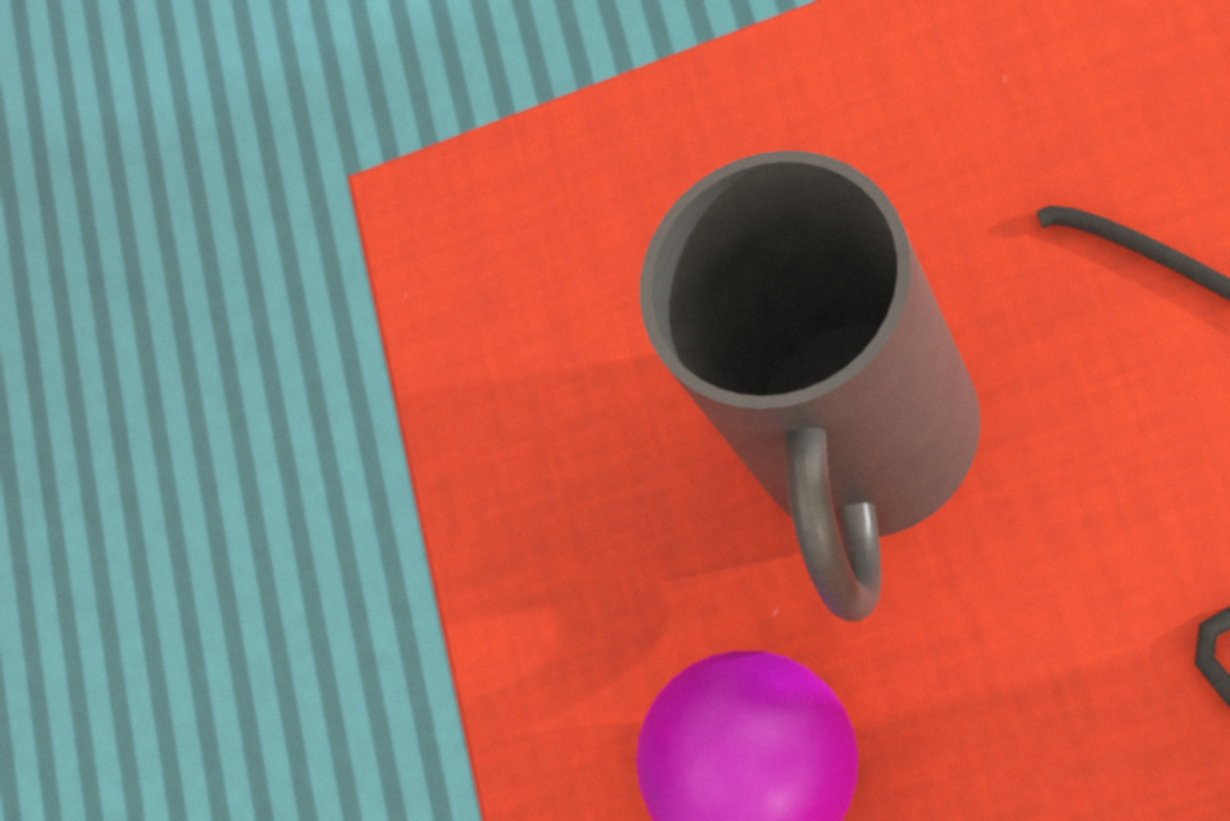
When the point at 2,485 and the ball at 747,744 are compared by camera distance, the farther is the point at 2,485.
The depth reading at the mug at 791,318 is 24 inches.
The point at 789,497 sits 20 inches from the camera.
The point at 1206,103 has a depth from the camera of 24 inches.
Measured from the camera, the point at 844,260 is 23 inches away.
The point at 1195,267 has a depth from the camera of 23 inches.
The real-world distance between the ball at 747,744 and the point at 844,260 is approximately 5 inches.
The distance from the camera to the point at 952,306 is 24 inches.
